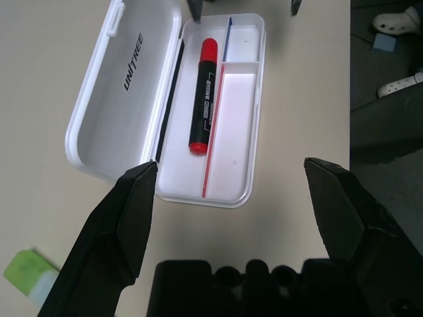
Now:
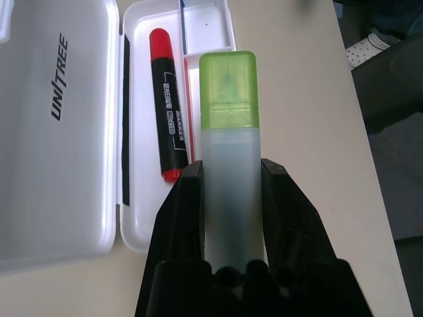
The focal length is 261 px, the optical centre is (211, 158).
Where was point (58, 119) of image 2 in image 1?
[127, 89]
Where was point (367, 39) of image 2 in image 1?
[413, 77]
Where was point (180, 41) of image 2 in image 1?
[222, 51]
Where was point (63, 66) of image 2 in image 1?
[137, 55]
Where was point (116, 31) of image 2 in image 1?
[176, 35]
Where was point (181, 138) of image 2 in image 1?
[210, 123]
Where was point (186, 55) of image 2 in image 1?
[224, 62]
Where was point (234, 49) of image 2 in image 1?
[262, 64]
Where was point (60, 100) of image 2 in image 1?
[130, 77]
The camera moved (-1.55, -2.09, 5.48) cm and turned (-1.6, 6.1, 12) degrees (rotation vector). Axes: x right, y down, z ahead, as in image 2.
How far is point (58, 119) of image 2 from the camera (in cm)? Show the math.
Match in image 1: (127, 89)
Lens distortion: small
Corrected for the turn = (127, 89) rotated by (1.6, -6.1, -12) degrees = (80, 101)
Shift in x = 80 - 58 = 22 px
Pixels from centre = 80 - 211 = -131 px
Depth = (focal length * move right - pixels from centre * move ahead) / shift = (261 * (-1.55) - (-131) * 5.48) / 22 = (-404.55 - (-717.88)) / 22 = 313.33 / 22 = 14.2 cm
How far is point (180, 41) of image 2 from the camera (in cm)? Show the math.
Match in image 1: (222, 51)
Lens distortion: small
Corrected for the turn = (222, 51) rotated by (1.6, -6.1, -12) degrees = (171, 45)
Shift in x = 171 - 180 = -9 px, too small to triangulate
Depth by eye ≈ 20.7 cm
